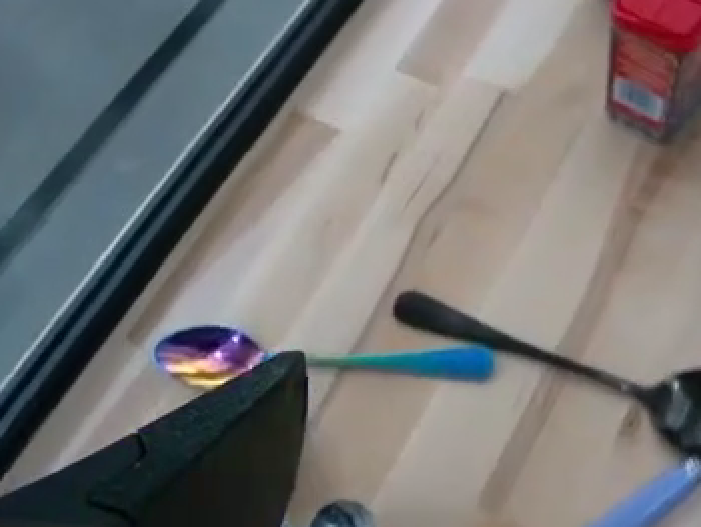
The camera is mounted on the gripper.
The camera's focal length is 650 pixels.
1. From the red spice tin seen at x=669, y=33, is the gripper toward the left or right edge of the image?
left
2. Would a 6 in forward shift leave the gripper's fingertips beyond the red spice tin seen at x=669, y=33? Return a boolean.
False
